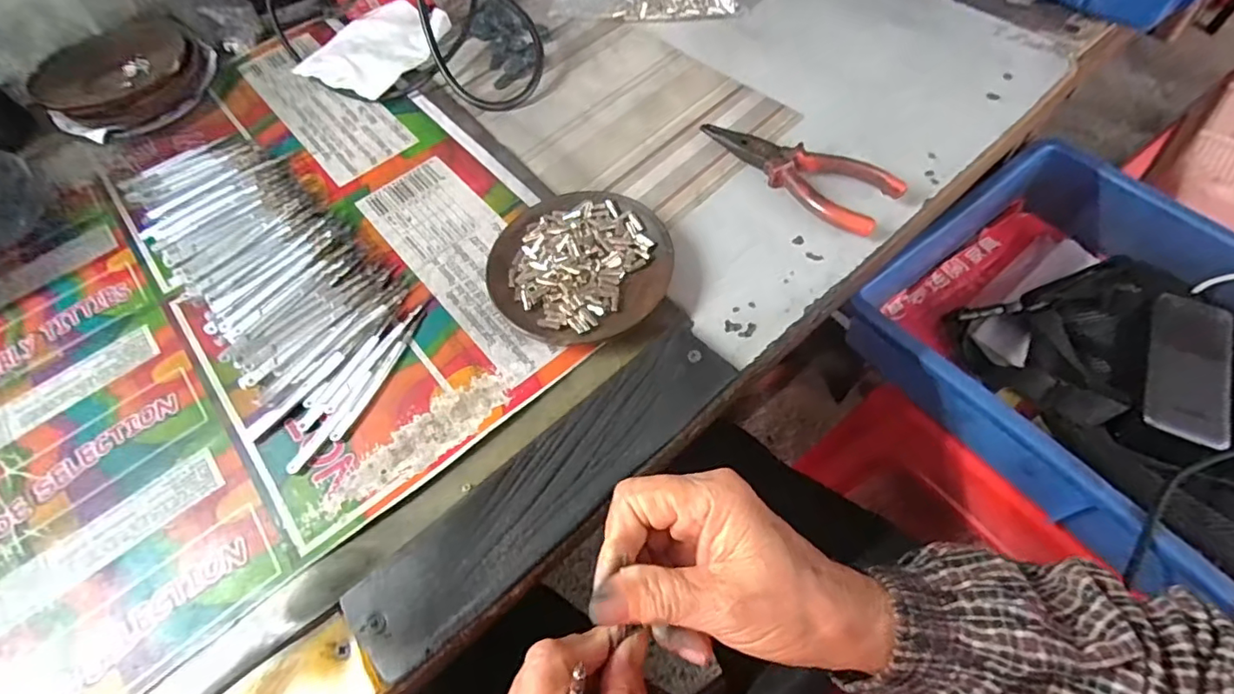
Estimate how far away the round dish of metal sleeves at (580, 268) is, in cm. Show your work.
Edges: (485, 268), (673, 268)
Actual span ≈ 12.1 cm
Span in pixels = 673 − 485 = 188 px
Focal length ≈ 560 px
Depth = focal length × actual span ÷ span in pixels = 560 × 12.1 ÷ 188 = 36.0 cm
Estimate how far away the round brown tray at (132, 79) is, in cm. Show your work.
Edges: (49, 116), (212, 47)
Actual span ≈ 14.8 cm
Span in pixels = √((212 − 49)² + (116 − 47)²) = 177 px
Depth = focal length × actual span ÷ span in pixels = 560 × 14.8 ÷ 177 = 46.8 cm
